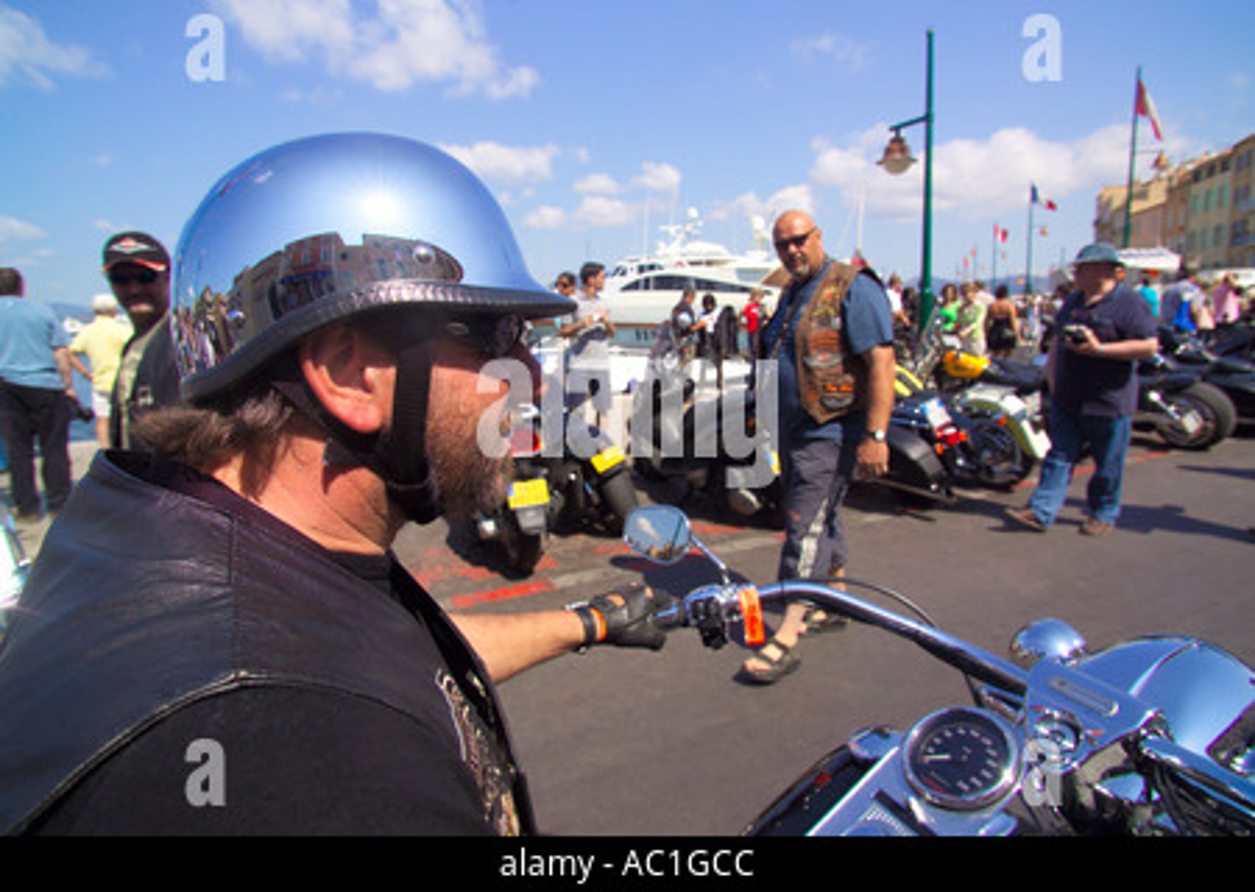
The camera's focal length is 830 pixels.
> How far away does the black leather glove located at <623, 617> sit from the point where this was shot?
102.3 centimetres
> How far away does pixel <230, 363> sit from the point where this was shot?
70.5 centimetres
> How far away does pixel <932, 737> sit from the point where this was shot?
71.8 centimetres
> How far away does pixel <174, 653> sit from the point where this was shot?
47.7 centimetres
